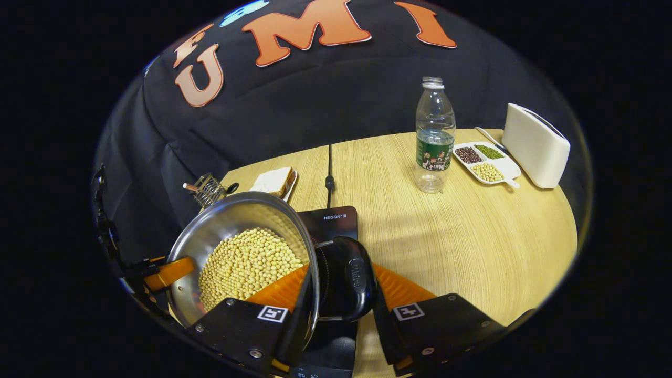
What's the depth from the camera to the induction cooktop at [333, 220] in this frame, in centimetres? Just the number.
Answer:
23.3
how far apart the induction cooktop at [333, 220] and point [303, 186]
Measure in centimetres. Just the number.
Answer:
17.8
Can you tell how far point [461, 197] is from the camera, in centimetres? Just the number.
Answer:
24.2
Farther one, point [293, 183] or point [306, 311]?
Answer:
point [293, 183]
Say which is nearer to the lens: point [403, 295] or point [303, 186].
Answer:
point [403, 295]
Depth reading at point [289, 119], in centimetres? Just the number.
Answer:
47.3
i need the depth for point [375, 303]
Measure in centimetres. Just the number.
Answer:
8.3
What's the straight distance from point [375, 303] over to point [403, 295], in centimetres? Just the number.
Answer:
1.9
